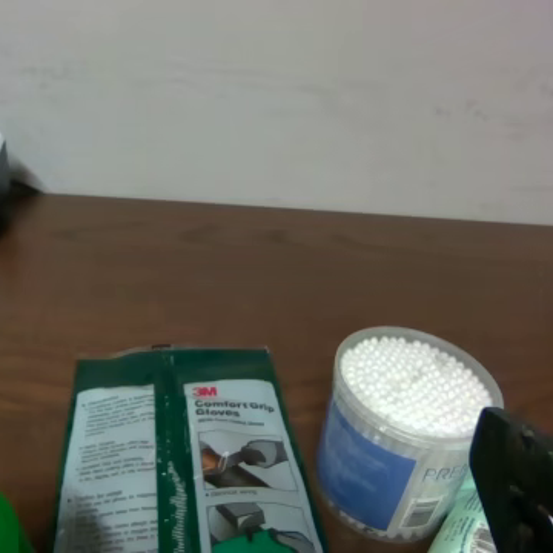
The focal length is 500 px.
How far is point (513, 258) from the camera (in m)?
0.556
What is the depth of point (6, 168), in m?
0.542
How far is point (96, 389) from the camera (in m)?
0.326
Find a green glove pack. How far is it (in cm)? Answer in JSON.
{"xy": [182, 483], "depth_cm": 25.9}
